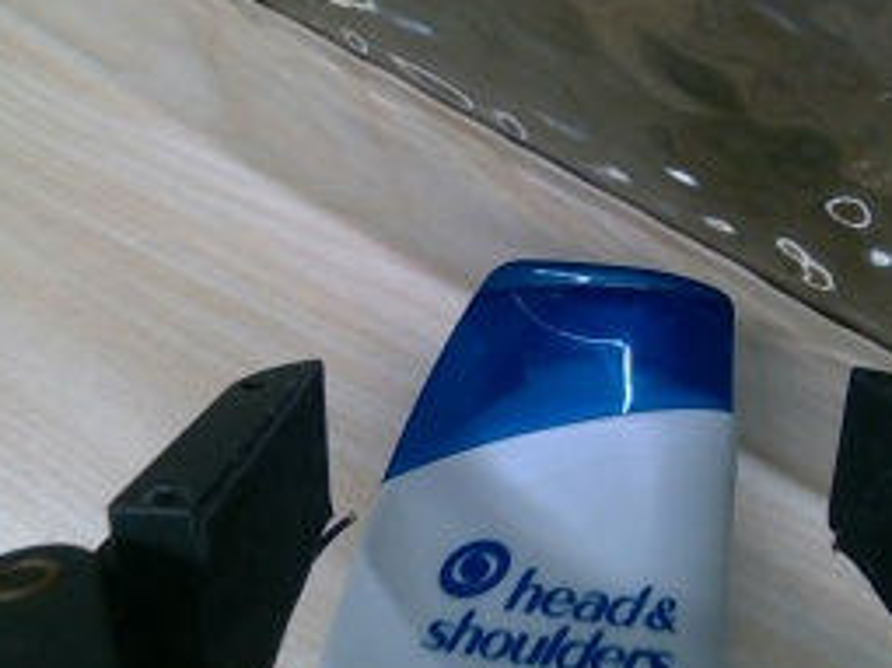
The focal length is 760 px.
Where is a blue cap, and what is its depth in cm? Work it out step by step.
Position in the image: (585, 344)
Edges: (430, 374), (729, 315)
Size in the image = sqrt((729 - 430)^2 + (374 - 315)^2) = 305 px
Actual size: about 4.7 cm
Distance from the camera = focal length * actual size / size in the image = 760 * 4.7 / 305 = 11.7 cm
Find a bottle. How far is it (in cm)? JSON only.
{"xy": [526, 655], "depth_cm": 9.8}
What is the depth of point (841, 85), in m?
0.095
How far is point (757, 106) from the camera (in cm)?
10.7
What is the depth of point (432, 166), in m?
0.156
